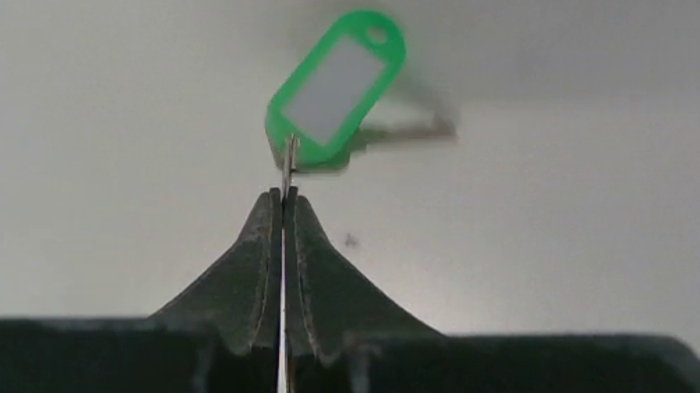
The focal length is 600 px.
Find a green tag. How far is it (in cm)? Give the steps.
Location: (327, 96)
Endpoints: (299, 141), (383, 15)
Size in pixels = √((383 - 299)² + (141 - 15)²) = 151 px
Physical size ≈ 4.2 cm
Distance = focal length · physical size / size in pixels = 600 · 4.2 / 151 = 16.7 cm
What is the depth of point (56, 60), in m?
0.199
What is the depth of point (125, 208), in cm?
20.7
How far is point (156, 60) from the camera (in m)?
0.189
